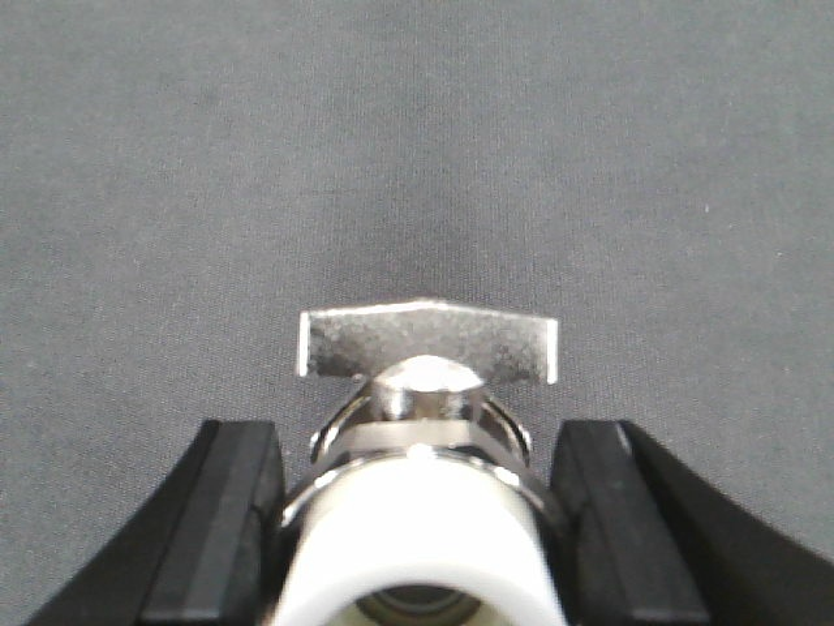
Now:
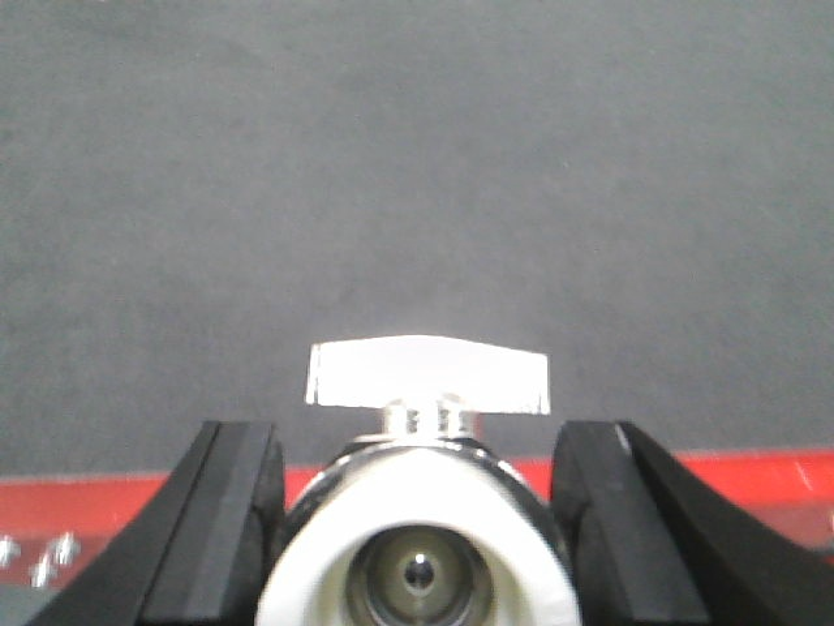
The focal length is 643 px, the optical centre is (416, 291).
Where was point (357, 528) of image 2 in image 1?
moved
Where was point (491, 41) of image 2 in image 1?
out of view
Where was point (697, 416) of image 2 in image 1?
[803, 514]
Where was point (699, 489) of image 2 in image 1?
on the gripper
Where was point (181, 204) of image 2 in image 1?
[132, 135]
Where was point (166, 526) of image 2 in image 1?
on the gripper
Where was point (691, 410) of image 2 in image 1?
[795, 503]
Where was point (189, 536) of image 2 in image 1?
on the gripper
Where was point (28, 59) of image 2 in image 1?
out of view
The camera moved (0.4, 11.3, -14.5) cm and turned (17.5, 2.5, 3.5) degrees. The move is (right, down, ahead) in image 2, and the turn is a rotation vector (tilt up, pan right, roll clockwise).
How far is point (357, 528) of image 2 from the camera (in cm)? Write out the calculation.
Same point in image 1: it moved, so can't triangulate
Depth ≈ 8.6 cm
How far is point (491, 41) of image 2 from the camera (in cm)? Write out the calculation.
Same point in image 1: out of view, so can't triangulate
Depth ≈ 70.7 cm
